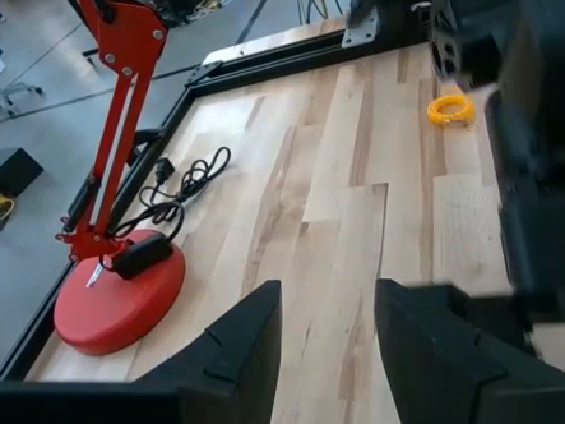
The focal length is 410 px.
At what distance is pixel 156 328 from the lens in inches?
15.97

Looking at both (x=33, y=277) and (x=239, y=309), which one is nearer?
(x=239, y=309)

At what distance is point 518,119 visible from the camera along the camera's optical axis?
202 mm

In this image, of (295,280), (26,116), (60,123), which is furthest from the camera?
(26,116)

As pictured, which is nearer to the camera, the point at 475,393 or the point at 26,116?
the point at 475,393

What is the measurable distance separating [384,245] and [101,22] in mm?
280

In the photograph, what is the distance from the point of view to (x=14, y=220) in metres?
3.048

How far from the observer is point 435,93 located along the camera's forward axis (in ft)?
1.634

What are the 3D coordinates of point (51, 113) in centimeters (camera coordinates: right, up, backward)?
(-244.8, 104.8, -445.0)

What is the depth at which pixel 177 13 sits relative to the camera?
4889 millimetres

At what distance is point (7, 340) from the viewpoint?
213.0cm

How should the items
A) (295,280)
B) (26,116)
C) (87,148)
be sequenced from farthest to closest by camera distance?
(26,116) → (87,148) → (295,280)

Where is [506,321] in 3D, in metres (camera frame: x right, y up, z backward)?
(0.100, -0.048, -0.179)

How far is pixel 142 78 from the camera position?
0.317 metres

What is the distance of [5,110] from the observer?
4.957 metres

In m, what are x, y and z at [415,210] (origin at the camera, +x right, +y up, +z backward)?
(0.125, 0.002, -0.386)

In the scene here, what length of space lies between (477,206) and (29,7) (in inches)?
301.82

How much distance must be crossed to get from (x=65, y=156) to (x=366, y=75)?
3503 millimetres

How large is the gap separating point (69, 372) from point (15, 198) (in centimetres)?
347.1

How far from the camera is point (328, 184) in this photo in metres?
0.458

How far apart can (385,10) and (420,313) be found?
1.963 ft

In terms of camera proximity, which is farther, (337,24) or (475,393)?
(337,24)

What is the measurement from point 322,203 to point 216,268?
0.130 metres
